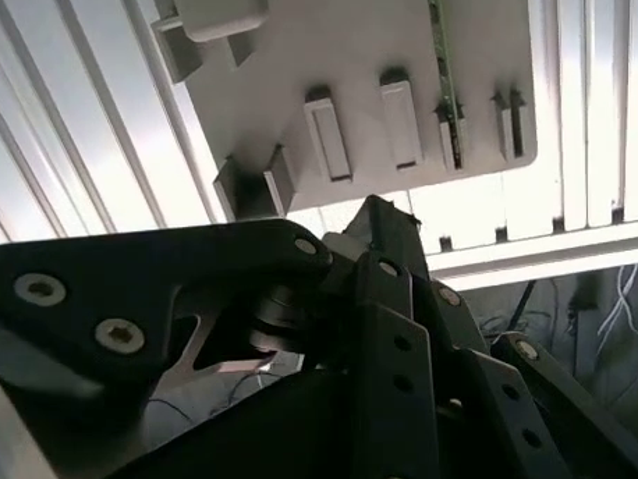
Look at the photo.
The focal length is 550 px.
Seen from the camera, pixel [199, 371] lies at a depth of 0.11 metres.
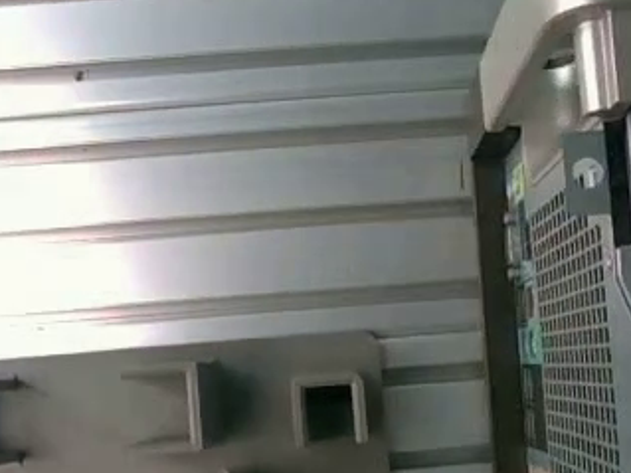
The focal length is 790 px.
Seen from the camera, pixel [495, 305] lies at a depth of 0.35 metres.
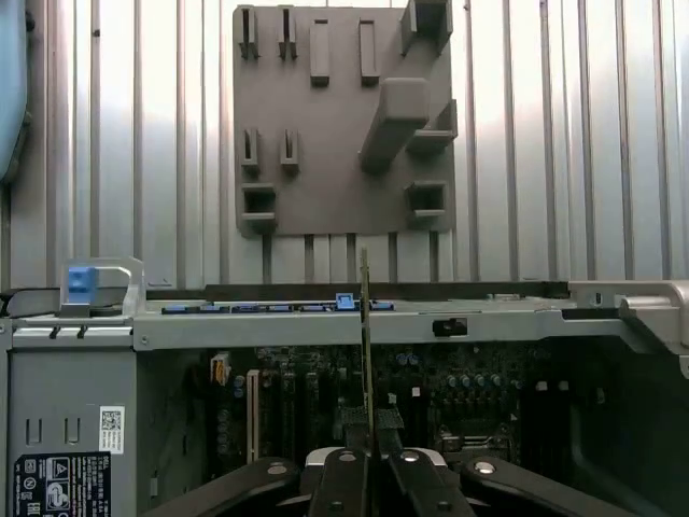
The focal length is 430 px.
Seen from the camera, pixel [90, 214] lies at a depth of 0.39 metres.
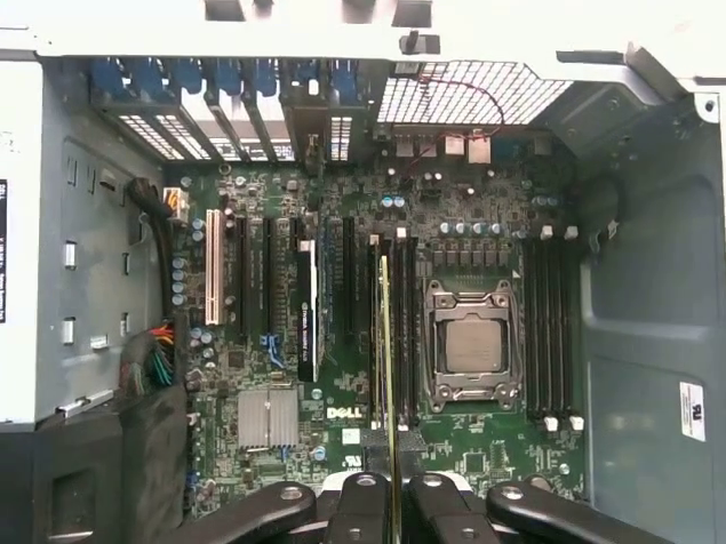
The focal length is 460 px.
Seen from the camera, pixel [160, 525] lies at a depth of 0.27 metres.
